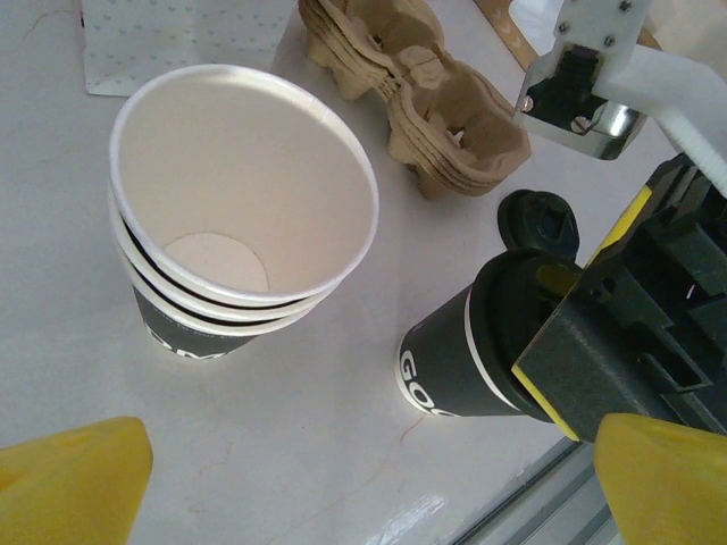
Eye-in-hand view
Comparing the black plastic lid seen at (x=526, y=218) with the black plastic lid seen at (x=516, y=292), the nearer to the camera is the black plastic lid seen at (x=516, y=292).
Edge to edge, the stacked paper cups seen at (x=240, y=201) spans 90 mm.
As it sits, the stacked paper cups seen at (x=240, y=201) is 142 mm tall.
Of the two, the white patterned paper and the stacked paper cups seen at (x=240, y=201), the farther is the white patterned paper.
